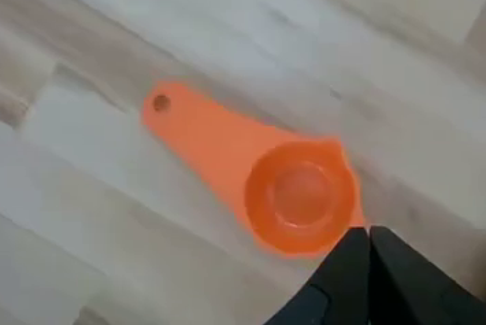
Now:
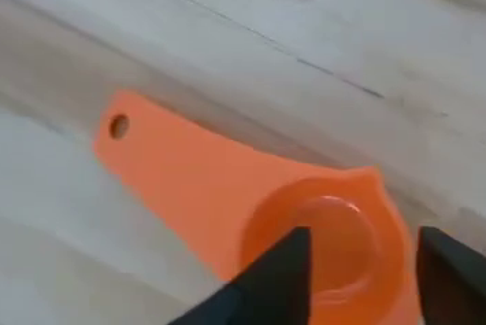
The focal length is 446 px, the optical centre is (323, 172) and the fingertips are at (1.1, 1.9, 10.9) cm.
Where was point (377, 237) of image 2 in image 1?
[335, 190]
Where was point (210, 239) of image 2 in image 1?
[225, 183]
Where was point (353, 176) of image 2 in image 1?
[324, 142]
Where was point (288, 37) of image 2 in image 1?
[280, 51]
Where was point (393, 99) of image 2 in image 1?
[349, 100]
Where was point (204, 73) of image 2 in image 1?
[222, 70]
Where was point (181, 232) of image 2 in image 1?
[205, 177]
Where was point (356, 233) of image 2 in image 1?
[322, 185]
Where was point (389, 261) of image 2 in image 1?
[343, 203]
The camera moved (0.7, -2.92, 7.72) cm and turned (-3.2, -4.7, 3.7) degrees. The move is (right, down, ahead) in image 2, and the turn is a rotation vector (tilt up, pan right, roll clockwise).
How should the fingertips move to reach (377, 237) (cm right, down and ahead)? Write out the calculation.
Match in image 1: (335, 190)
Lens distortion: small
With the camera's turn undone = (335, 190) rotated by (3.2, 4.7, -3.7) degrees = (372, 163)
Disparity in y = 163 - 237 = -74 px
Pixels from centre = 163 - 172 = -9 px
Depth = (focal length * move down - pixels from centre * move ahead) / disparity = (446 * (-2.92) - (-9) * 7.72) / (-74) = (-1302.32 - (-69.48)) / (-74) = -1232.84 / (-74) = 16.7 cm
Right of the camera = (x - centre x) * depth / focal length = (377 - 323) * 16.7 / 446 = 2.0 cm
Down from the camera = (y - centre y) * depth / focal length = (237 - 172) * 16.7 / 446 = 2.4 cm
Offset = (right, down, depth) - fingertips = (2.0, 2.4, 16.7) - (1.1, 1.9, 10.9) = (0.9, 0.5, 5.8) cm
Would closing now pinch that exact spot? no
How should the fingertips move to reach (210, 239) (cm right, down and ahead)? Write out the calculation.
Match in image 1: (225, 183)
Lens distortion: small
With the camera's turn undone = (225, 183) rotated by (3.2, 4.7, -3.7) degrees = (263, 163)
Disparity in y = 163 - 239 = -76 px
Pixels from centre = 163 - 172 = -9 px
Depth = (focal length * move down - pixels from centre * move ahead) / disparity = (446 * (-2.92) - (-9) * 7.72) / (-76) = (-1302.32 - (-69.48)) / (-76) = -1232.84 / (-76) = 16.2 cm
Right of the camera = (x - centre x) * depth / focal length = (210 - 323) * 16.2 / 446 = -4.1 cm
Down from the camera = (y - centre y) * depth / focal length = (239 - 172) * 16.2 / 446 = 2.4 cm
Offset = (right, down, depth) - fingertips = (-4.1, 2.4, 16.2) - (1.1, 1.9, 10.9) = (-5.2, 0.5, 5.3) cm
Would closing now pinch that exact spot? no
